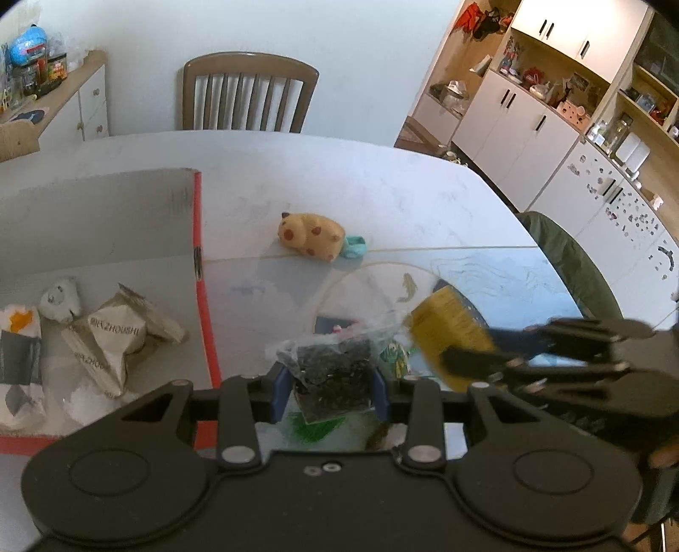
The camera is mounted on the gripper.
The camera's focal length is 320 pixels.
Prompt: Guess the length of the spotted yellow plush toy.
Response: Approx. 7.4 centimetres

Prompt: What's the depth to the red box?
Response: Approx. 18.0 centimetres

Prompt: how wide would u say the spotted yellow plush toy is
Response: Approx. 4.8 centimetres

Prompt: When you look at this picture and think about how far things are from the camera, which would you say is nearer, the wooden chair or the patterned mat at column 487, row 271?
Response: The patterned mat

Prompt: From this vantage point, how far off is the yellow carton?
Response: Approx. 18.2 centimetres

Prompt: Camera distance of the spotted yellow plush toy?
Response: Approx. 33.7 centimetres

